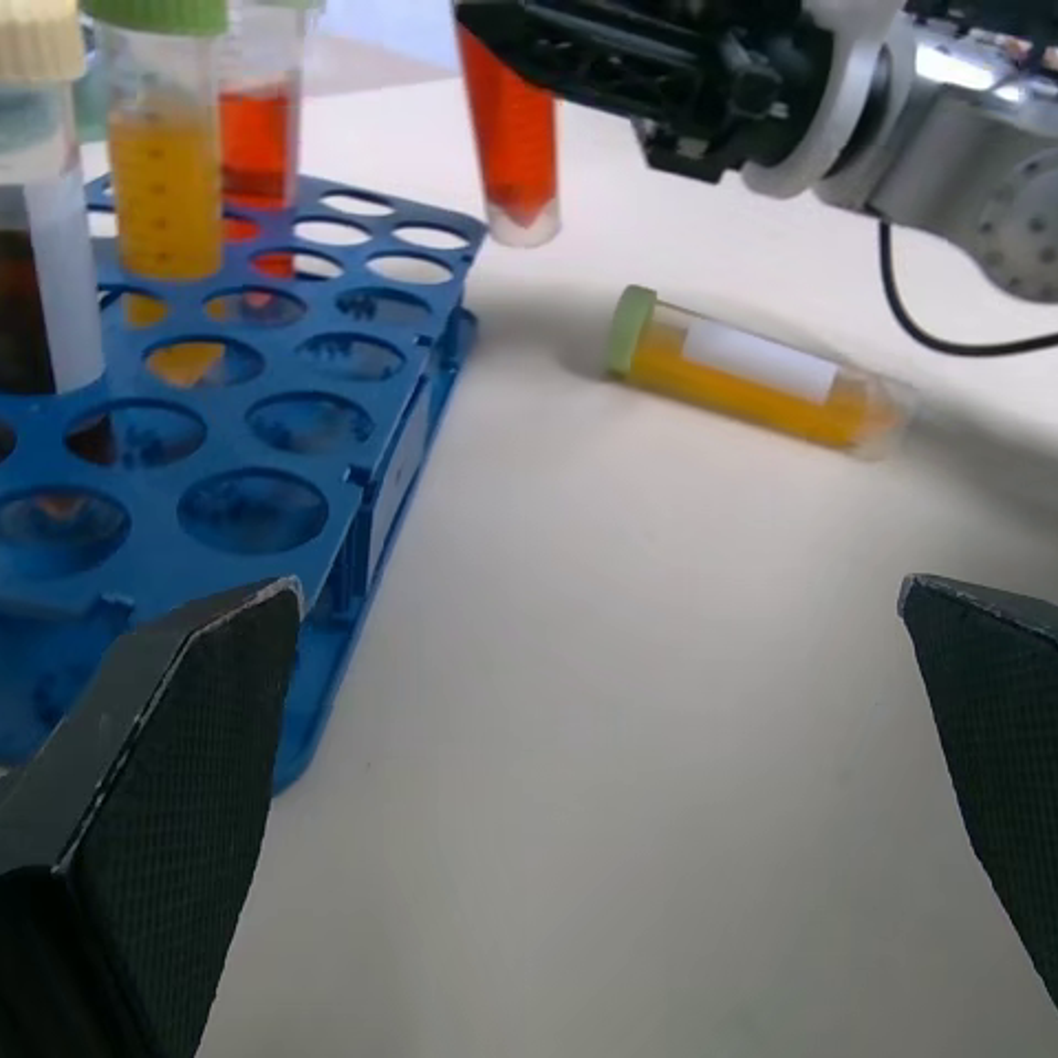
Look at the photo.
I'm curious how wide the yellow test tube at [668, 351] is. approx. 3.1 cm
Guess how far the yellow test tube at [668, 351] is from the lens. approx. 33.0 cm
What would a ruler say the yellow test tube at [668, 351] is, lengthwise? approx. 11.5 cm
